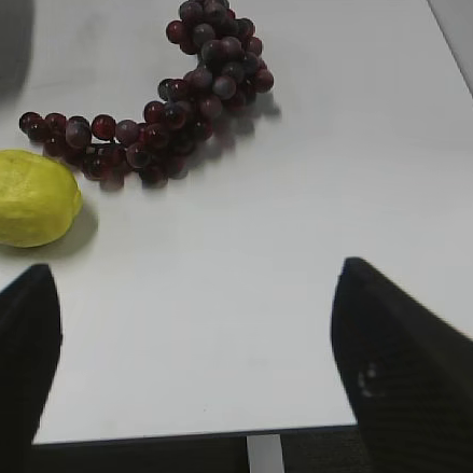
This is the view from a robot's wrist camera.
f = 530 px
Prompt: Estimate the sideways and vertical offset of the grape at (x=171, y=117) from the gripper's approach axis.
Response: left: 15 mm, down: 30 mm

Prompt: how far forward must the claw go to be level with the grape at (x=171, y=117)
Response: 257 mm

